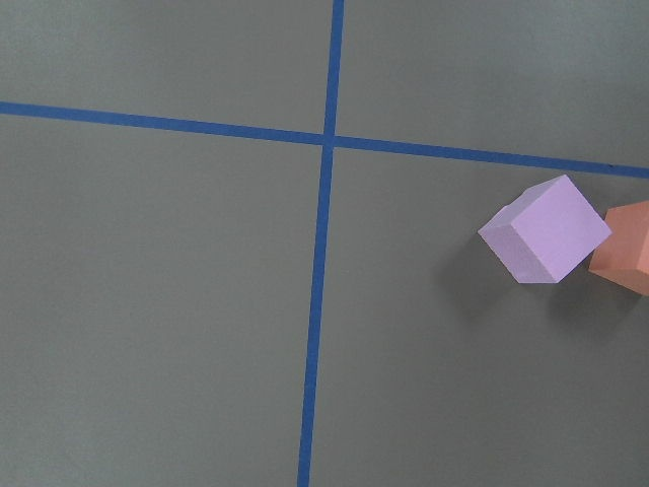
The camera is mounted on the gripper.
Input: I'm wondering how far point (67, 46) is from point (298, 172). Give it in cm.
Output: Approximately 22.3 cm
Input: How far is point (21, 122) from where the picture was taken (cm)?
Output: Approximately 39.3 cm
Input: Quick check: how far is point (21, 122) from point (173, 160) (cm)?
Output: Approximately 12.9 cm
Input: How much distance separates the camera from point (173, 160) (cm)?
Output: Approximately 40.3 cm
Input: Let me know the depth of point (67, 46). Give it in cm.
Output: Approximately 39.9 cm
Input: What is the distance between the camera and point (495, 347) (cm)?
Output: Approximately 42.2 cm
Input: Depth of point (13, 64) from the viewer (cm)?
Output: Approximately 39.4 cm
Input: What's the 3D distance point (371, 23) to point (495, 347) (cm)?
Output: Approximately 31.2 cm
